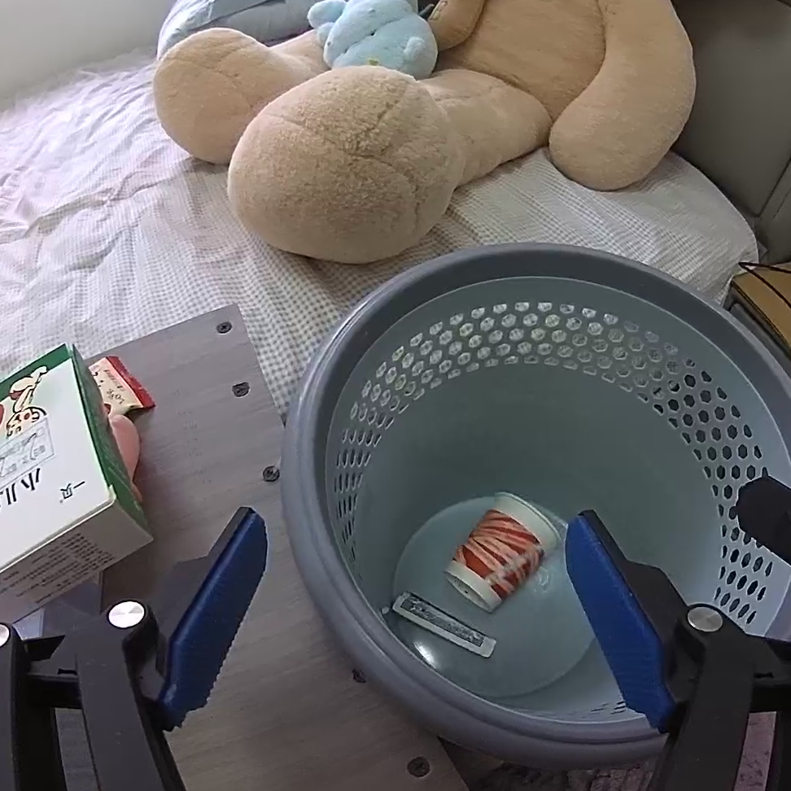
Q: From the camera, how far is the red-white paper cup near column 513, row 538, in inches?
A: around 15 in
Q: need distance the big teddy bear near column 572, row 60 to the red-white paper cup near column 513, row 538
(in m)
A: around 0.63 m
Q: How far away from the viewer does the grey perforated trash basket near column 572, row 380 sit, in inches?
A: around 13 in
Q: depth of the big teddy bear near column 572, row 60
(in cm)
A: around 57 cm
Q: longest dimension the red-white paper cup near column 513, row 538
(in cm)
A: around 9 cm
